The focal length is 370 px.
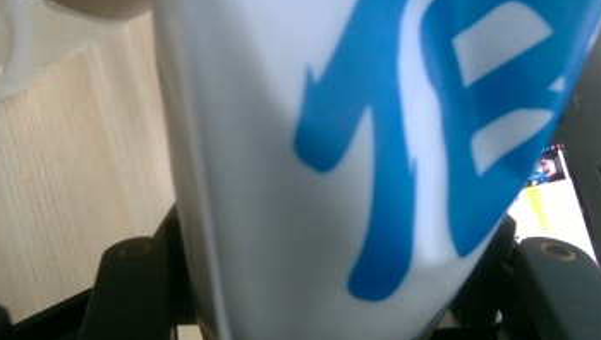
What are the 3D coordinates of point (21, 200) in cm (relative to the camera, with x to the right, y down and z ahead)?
(-10.3, 1.1, 13.3)

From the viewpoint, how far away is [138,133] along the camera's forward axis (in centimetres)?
19.2

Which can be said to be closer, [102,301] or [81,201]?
[102,301]

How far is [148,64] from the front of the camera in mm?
212

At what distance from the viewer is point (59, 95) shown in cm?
15.7

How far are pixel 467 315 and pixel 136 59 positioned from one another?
202 mm

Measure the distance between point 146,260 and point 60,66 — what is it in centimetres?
13.7

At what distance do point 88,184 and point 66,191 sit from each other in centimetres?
1.1

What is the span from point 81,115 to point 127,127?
0.082 feet

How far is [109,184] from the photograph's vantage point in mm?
169

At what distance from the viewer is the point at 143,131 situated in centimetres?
19.6

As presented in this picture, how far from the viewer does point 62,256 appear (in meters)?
0.14

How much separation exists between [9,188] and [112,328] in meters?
0.11

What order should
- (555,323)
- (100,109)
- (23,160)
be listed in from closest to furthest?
(555,323) → (23,160) → (100,109)

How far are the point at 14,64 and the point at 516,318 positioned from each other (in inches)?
7.14

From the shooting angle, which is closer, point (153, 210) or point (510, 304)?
point (510, 304)

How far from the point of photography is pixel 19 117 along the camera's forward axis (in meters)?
0.14

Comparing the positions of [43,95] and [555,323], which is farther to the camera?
[43,95]

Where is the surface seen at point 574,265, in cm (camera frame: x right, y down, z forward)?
(4.9, 1.7, 6.9)

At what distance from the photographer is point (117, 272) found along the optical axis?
65 mm

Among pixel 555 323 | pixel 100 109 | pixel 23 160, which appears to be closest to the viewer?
pixel 555 323

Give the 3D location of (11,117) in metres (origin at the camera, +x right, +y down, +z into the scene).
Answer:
(-0.111, -0.020, 0.137)

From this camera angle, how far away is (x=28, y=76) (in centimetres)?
14.4
